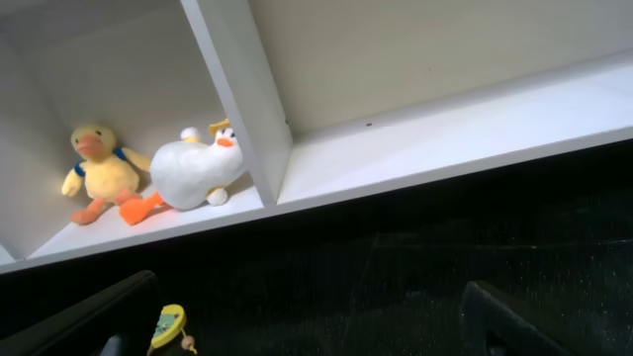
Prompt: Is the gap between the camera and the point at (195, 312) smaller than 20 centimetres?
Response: No.

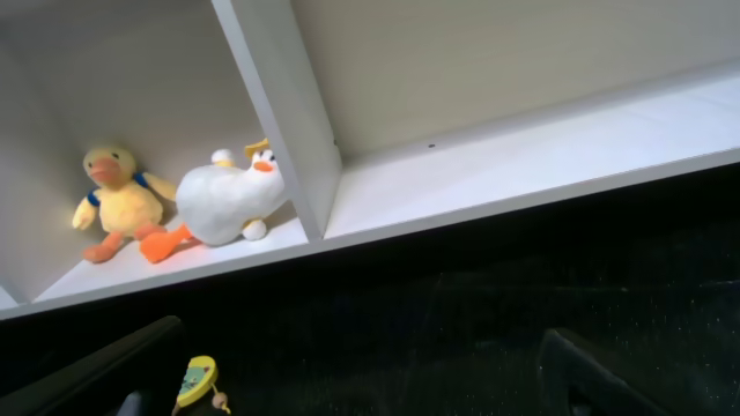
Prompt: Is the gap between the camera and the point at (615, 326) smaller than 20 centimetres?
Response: No.

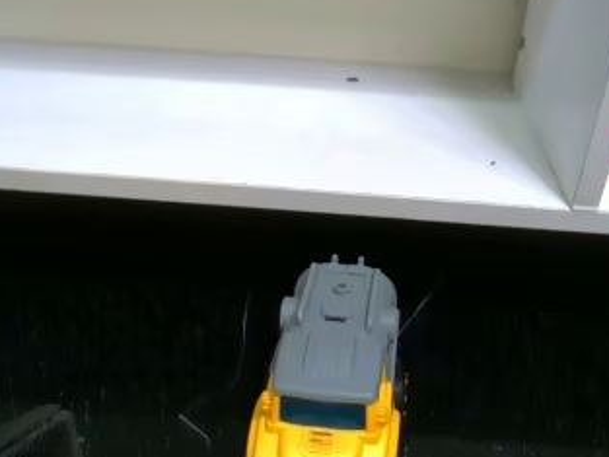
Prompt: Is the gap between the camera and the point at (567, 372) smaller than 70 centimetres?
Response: Yes.

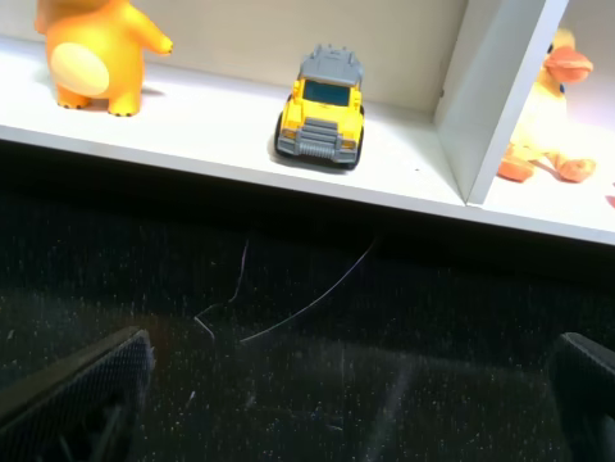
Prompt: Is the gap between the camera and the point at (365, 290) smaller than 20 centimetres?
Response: No.

